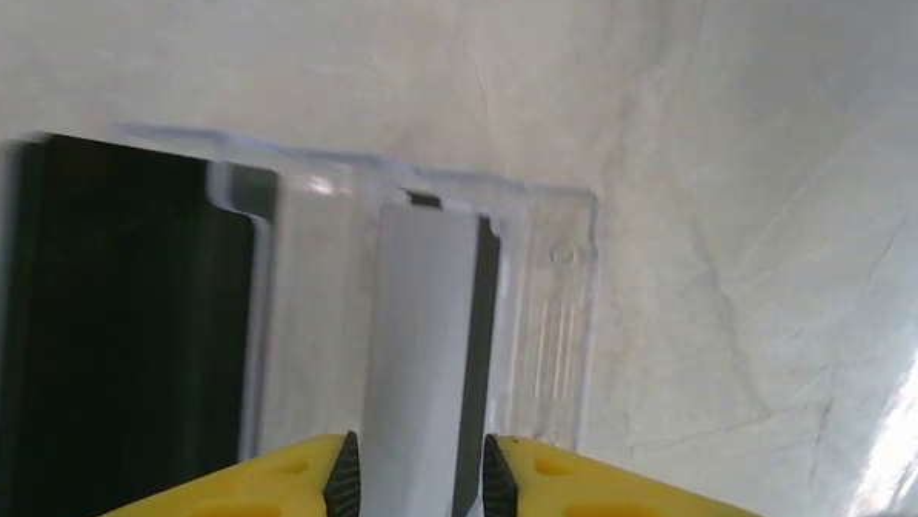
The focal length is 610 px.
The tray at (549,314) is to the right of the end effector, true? Yes
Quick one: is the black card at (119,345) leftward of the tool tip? Yes
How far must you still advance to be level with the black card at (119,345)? Roughly 2.2 cm
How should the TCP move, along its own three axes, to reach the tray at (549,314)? Right 4.2 cm; down 3.5 cm; forward 9.7 cm
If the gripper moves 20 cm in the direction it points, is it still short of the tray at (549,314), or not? No
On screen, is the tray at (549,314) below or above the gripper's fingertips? Above
